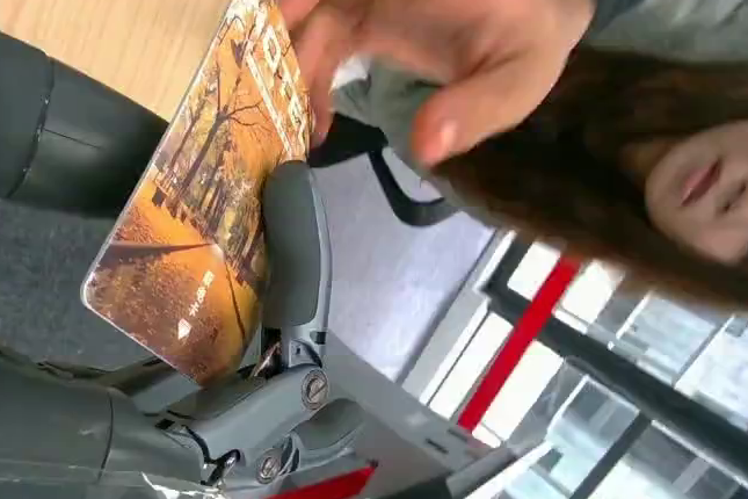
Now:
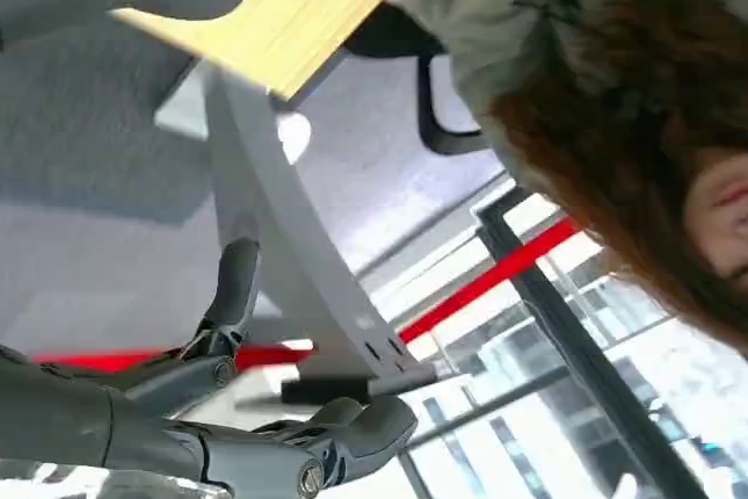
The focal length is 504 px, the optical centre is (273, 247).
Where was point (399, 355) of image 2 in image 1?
[466, 443]
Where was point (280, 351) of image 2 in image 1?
[340, 479]
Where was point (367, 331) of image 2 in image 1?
[422, 427]
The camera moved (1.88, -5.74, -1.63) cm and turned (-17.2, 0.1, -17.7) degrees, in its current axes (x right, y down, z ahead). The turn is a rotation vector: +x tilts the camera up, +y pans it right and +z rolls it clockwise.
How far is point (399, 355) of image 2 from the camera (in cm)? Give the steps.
Same point in image 1: (466, 443)
Lens distortion: small
Without the rotation = (466, 443) rotated by (17.2, -0.1, 17.7) degrees = (409, 329)
Disparity in y = 329 - 355 = -26 px
Pixels from centre = 329 - 247 = 82 px
Depth = (focal length * move down - pixels from centre * move ahead) / disparity = (504 * (-5.74) - 82 * (-1.63)) / (-26) = (-2892.96 - (-133.66)) / (-26) = -2759.3 / (-26) = 106.1 cm
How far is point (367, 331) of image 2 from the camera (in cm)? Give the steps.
Same point in image 1: (422, 427)
Lens distortion: small
Without the rotation = (422, 427) rotated by (17.2, -0.1, 17.7) degrees = (376, 304)
Disparity in y = 304 - 331 = -27 px
Pixels from centre = 304 - 247 = 57 px
Depth = (focal length * move down - pixels from centre * move ahead) / disparity = (504 * (-5.74) - 57 * (-1.63)) / (-27) = (-2892.96 - (-92.91)) / (-27) = -2800.05 / (-27) = 103.7 cm
